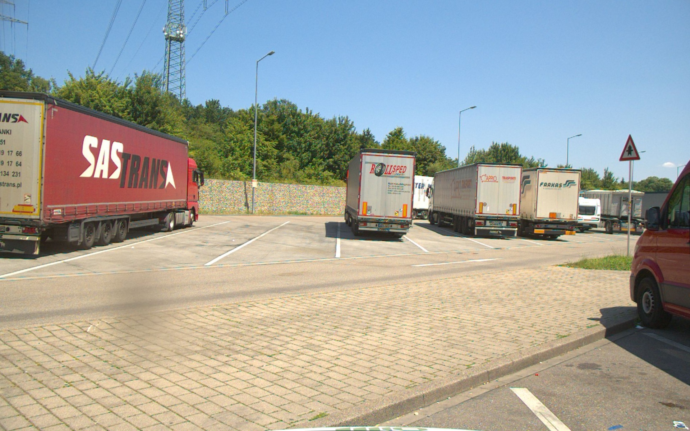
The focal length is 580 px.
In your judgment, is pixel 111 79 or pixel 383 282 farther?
pixel 111 79

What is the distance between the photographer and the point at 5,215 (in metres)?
14.7

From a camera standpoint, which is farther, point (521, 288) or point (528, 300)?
point (521, 288)

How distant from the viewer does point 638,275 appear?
860 centimetres

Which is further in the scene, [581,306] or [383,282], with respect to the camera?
[383,282]

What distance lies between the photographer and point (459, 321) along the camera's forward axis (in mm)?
7563

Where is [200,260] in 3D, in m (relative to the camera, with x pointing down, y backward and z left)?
(1.31, -16.38, 4.25)

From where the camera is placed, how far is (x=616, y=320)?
7.97 m

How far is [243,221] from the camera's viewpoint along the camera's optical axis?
38333 millimetres

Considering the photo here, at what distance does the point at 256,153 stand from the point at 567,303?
45174mm

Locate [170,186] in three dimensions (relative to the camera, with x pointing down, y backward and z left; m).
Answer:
(-1.08, -25.27, 7.85)

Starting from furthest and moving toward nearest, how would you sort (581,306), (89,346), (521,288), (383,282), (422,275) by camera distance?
(422,275)
(383,282)
(521,288)
(581,306)
(89,346)

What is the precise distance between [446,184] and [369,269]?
87.5 ft

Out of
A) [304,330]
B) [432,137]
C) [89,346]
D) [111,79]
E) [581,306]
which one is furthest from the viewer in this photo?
[432,137]

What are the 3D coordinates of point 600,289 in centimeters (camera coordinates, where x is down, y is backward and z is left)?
(140, -1100, -474)

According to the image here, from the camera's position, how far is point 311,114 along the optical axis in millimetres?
61618

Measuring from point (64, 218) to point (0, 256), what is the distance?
1.79 metres

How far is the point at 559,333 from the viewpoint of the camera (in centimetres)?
705

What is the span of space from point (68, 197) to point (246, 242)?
7.94m

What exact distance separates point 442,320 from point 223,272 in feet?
24.6

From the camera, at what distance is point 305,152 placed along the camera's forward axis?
58.6 metres

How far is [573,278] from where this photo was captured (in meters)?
12.6

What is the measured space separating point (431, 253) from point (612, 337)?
557 inches
